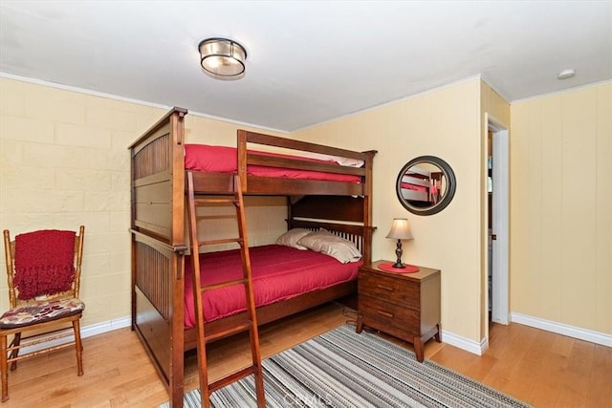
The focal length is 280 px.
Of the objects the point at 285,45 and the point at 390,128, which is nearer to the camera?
the point at 285,45

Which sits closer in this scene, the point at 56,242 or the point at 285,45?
the point at 285,45

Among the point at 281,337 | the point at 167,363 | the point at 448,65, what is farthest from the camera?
the point at 281,337

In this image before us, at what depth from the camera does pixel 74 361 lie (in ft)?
7.63

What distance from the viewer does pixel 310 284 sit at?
106 inches

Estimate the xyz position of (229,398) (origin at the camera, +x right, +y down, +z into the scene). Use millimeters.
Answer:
(-521, 1320, 1897)

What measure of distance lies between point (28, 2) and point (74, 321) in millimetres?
2124

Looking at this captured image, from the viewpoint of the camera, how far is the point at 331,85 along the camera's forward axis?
8.88 feet

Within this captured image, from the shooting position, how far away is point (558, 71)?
2.37m

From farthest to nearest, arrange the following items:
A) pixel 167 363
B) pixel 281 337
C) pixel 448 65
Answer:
pixel 281 337 → pixel 448 65 → pixel 167 363

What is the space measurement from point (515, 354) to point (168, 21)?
12.1 ft

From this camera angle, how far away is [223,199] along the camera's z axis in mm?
1971

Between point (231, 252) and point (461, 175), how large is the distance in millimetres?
2633

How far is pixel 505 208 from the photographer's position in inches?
120

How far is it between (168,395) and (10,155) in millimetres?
2446

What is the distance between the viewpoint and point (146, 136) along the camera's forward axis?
7.63 ft

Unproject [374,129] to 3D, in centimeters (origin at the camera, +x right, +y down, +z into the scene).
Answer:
(80, -87, 328)

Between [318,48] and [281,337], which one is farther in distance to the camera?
[281,337]

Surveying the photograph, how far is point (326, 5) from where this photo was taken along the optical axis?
1580mm

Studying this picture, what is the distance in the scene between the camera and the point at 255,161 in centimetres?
220

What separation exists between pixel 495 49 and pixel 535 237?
2056 mm

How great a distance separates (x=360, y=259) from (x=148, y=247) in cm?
217

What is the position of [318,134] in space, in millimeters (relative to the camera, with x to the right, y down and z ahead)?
(185, -1003, 4027)
